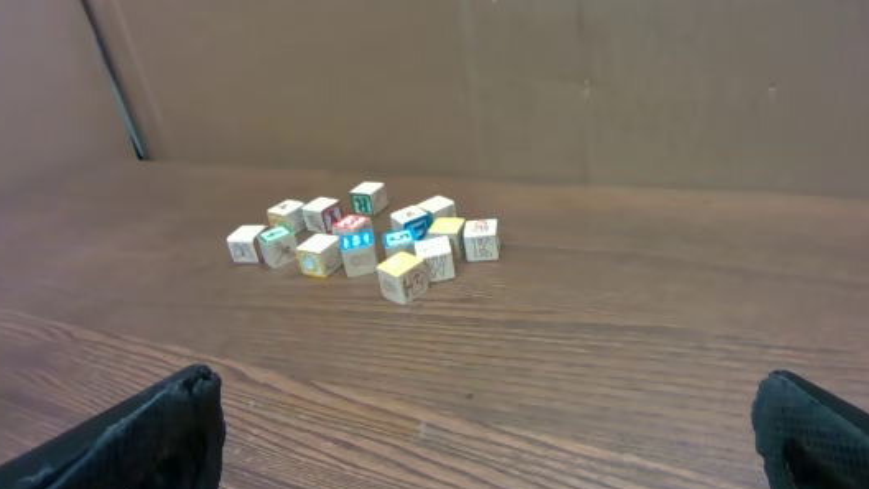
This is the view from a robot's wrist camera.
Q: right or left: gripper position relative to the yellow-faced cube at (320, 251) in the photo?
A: right
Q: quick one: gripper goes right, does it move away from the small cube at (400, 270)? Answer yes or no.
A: yes
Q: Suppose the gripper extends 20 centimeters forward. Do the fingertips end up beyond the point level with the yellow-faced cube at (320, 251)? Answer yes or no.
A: no
